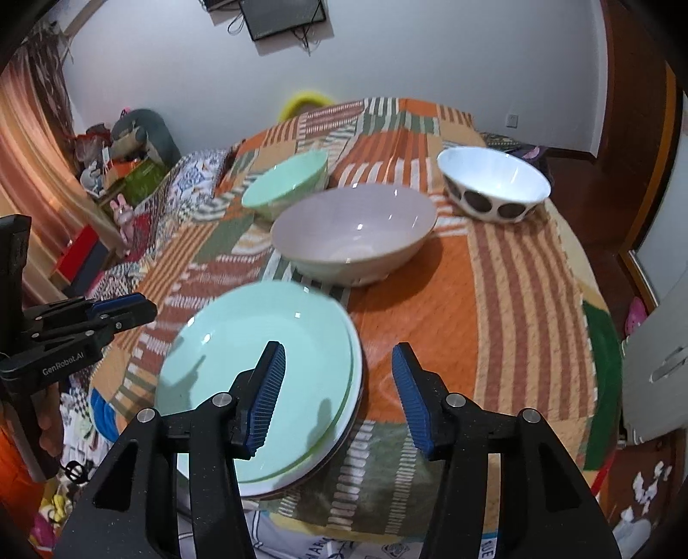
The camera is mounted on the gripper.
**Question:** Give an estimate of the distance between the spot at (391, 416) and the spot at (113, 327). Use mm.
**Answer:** 206 millimetres.

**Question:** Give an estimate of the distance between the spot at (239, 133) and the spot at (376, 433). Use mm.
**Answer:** 1711 millimetres.

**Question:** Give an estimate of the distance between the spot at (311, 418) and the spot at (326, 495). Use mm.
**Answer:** 57 millimetres.

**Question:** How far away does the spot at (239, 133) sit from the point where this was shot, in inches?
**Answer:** 53.8 inches.

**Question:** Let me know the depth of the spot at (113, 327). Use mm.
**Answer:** 137 millimetres.

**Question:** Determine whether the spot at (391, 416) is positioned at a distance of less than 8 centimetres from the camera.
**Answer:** Nope.

